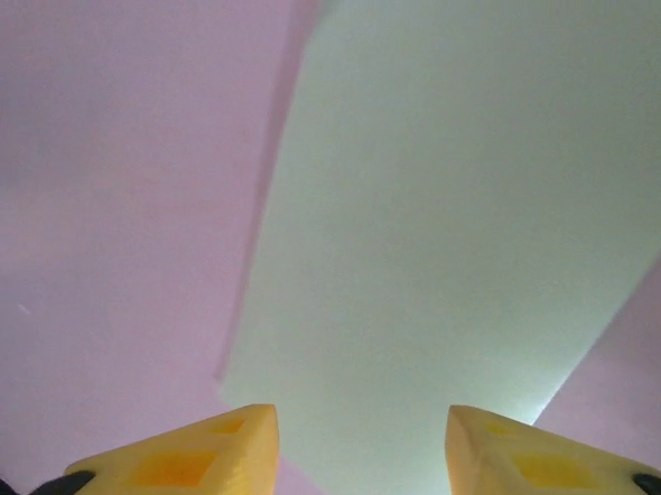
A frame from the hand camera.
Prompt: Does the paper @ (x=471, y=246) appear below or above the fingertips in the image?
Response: Above

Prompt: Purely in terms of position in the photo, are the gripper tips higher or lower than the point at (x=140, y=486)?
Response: Higher

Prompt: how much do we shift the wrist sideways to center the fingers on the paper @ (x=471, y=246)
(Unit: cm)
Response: Right 2.8 cm

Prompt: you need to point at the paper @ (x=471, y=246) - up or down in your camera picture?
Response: Up

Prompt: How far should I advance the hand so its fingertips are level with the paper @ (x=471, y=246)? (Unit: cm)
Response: 3.6 cm

